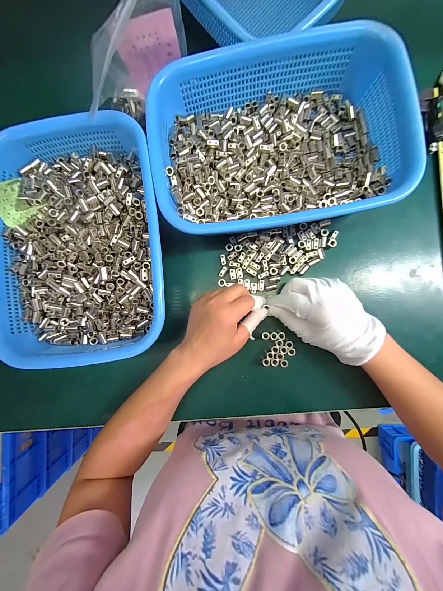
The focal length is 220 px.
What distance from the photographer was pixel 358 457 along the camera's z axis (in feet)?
0.62

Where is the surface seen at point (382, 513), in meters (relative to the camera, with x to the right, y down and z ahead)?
(0.113, 0.153, 0.154)

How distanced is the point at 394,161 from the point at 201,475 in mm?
380

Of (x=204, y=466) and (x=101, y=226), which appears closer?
(x=204, y=466)

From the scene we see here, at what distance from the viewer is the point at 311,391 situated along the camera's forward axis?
29.0 cm

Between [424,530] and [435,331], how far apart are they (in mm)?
216

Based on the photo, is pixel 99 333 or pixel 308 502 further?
pixel 99 333

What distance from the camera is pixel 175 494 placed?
180mm

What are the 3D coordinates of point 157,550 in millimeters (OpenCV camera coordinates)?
(-44, 177, 152)

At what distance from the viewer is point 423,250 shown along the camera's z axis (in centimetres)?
28.6

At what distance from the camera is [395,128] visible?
0.25 metres

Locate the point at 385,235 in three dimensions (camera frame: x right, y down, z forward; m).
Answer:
(0.220, -0.081, 0.294)

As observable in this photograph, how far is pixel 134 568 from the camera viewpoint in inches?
5.82

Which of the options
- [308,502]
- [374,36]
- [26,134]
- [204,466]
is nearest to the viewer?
[308,502]

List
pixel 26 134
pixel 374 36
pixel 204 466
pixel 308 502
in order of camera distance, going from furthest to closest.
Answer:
1. pixel 26 134
2. pixel 374 36
3. pixel 204 466
4. pixel 308 502

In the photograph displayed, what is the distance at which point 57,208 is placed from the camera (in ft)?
0.89

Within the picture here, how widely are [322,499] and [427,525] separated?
0.07 meters

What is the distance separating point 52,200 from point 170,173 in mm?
152

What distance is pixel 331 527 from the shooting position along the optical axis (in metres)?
0.15

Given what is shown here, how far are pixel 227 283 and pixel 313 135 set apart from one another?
232 mm

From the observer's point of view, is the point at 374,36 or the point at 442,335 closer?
the point at 374,36

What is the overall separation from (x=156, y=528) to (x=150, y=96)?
0.41 m

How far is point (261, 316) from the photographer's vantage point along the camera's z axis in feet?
0.89
